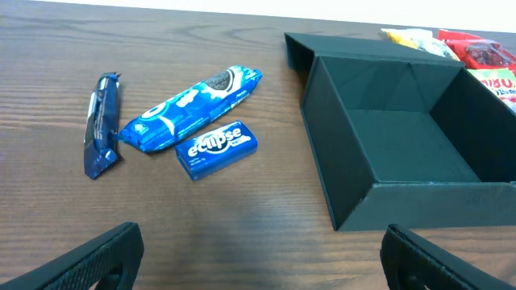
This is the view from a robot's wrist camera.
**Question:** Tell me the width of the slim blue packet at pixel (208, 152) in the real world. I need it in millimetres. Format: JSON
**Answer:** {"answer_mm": 39}

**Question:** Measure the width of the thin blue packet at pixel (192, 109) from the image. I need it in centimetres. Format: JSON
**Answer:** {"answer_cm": 4.2}

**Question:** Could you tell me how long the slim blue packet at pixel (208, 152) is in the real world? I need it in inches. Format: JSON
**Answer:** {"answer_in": 3.1}

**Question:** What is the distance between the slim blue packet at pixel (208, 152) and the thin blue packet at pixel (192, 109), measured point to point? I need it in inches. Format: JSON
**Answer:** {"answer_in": 2.2}

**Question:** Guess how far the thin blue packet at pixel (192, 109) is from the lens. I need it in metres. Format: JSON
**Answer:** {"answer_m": 0.279}

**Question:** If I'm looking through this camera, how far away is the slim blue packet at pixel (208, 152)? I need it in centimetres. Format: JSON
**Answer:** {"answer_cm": 25.8}

